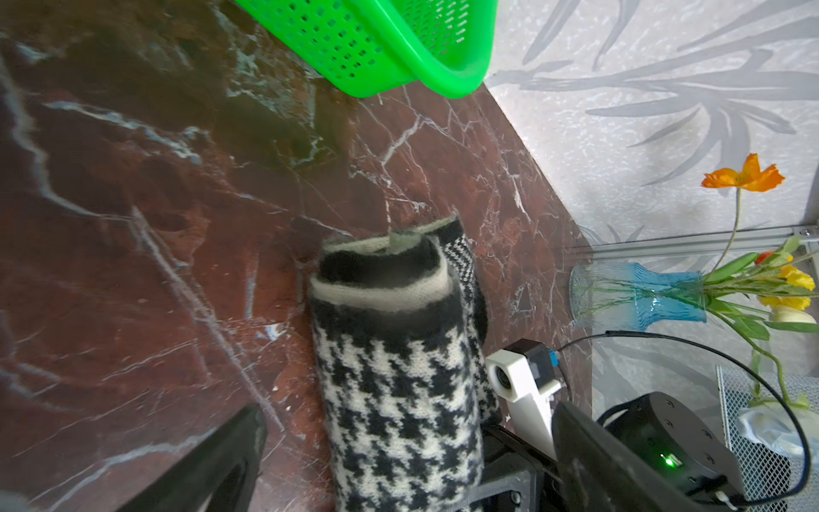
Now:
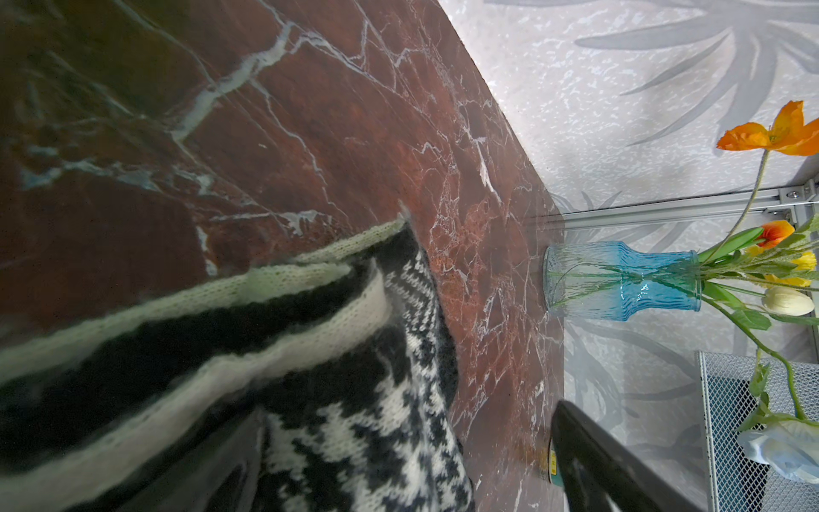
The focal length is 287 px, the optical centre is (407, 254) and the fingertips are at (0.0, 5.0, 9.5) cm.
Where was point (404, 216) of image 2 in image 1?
[455, 213]
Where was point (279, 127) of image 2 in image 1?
[413, 162]
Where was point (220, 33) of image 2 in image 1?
[396, 121]
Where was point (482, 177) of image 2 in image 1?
[516, 201]
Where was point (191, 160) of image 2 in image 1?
[386, 173]
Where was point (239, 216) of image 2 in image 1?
[398, 199]
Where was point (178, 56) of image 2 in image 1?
[384, 132]
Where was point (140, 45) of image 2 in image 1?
[374, 129]
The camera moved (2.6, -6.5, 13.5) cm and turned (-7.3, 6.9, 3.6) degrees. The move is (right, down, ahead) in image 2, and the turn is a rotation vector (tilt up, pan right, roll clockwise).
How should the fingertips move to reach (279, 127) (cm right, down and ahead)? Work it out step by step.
In image 1: (413, 162)
Lens distortion: small
Without the rotation = (413, 162) rotated by (7.3, -6.9, -3.6) degrees = (370, 120)
Parallax in x = 370 - 279 = 91 px
Pixels from centre = 370 - 407 = -37 px
Depth = (focal length * move right - pixels from centre * move ahead) / parallax = (287 * 2.6 - (-37) * 13.5) / 91 = (746.2 - (-499.5)) / 91 = 1245.7 / 91 = 13.7 cm
Right of the camera ~ -6.1 cm
Down from the camera ~ -5.7 cm
Offset = (right, down, depth) - fingertips = (-6.1, -5.7, 13.7) - (0.0, 5.0, 9.5) = (-6.1, -10.7, 4.2) cm
Would closing now pinch that exact spot? no
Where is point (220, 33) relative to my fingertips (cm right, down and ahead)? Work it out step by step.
In image 1: (396, 121)
Lens distortion: small
Without the rotation = (396, 121) rotated by (7.3, -6.9, -3.6) degrees = (349, 73)
Parallax in x = 349 - 220 = 129 px
Pixels from centre = 349 - 407 = -58 px
Depth = (focal length * move right - pixels from centre * move ahead) / parallax = (287 * 2.6 - (-58) * 13.5) / 129 = (746.2 - (-783)) / 129 = 1529.2 / 129 = 11.9 cm
Right of the camera ~ -7.8 cm
Down from the camera ~ -8.6 cm
Offset = (right, down, depth) - fingertips = (-7.8, -8.6, 11.9) - (0.0, 5.0, 9.5) = (-7.8, -13.6, 2.4) cm
Would closing now pinch that exact spot? no
